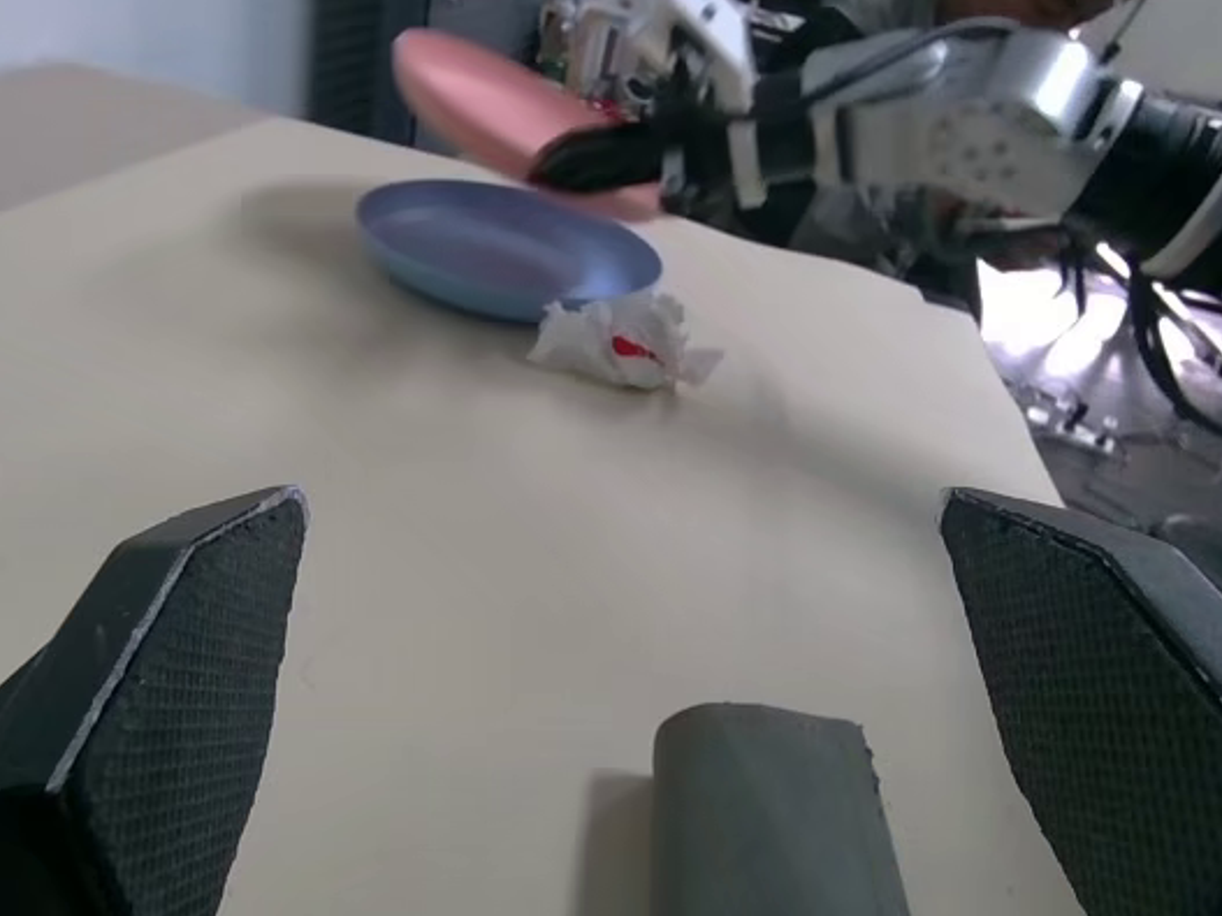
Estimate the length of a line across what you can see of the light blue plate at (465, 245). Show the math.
Actual size ≈ 18.2 cm
Edge pixels: (359, 224), (652, 282)
Size in the image = √((652 - 359)² + (282 - 224)²) = 299 px
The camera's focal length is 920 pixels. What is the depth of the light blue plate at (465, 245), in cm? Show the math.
Depth = focal length × actual size / size in the image = 920 × 18.2 / 299 = 56.0 cm
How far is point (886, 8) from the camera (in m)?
1.157
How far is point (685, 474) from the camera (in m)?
0.409
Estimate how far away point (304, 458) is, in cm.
36.4
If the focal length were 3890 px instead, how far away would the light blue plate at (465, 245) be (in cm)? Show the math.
Depth = focal length × actual size / size in the image = 3890 × 18.2 / 299 = 236.8 cm
